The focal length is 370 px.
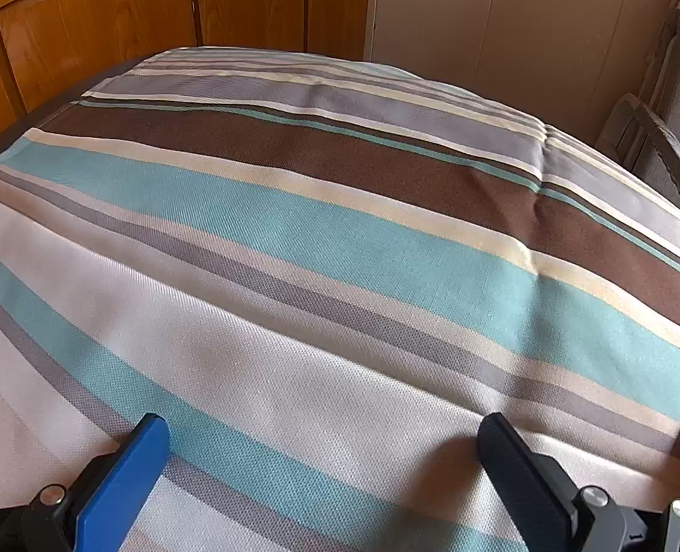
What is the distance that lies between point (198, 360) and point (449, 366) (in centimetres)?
8.5

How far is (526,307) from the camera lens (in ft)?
0.442

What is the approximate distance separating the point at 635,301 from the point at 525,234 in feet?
0.223

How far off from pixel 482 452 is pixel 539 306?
6.7 cm

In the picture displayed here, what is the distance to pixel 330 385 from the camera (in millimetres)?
113

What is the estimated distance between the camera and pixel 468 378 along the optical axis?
11.6 cm

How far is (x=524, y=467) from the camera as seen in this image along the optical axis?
0.076 meters

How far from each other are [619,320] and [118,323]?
0.213 m

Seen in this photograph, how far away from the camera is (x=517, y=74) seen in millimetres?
982

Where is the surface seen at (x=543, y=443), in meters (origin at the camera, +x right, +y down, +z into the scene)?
(0.068, 0.053, 0.100)

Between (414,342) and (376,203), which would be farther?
(376,203)

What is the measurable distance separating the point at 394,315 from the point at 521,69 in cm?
122.3

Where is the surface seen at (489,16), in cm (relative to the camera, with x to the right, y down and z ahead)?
(48.0, -84.1, 90.0)

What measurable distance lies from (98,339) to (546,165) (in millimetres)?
261

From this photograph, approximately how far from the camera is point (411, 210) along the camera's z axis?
0.547 feet

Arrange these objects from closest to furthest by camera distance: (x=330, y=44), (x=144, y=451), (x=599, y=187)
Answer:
(x=144, y=451) < (x=599, y=187) < (x=330, y=44)

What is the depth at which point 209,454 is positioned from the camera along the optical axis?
97mm

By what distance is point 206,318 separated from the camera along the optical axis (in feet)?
0.420

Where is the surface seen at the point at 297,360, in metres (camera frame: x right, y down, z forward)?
(-0.014, 0.028, 0.118)

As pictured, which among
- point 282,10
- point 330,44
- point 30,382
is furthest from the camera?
point 330,44

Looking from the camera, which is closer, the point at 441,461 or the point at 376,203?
the point at 441,461

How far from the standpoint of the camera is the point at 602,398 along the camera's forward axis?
0.110 metres

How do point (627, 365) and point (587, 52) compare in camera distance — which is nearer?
point (627, 365)
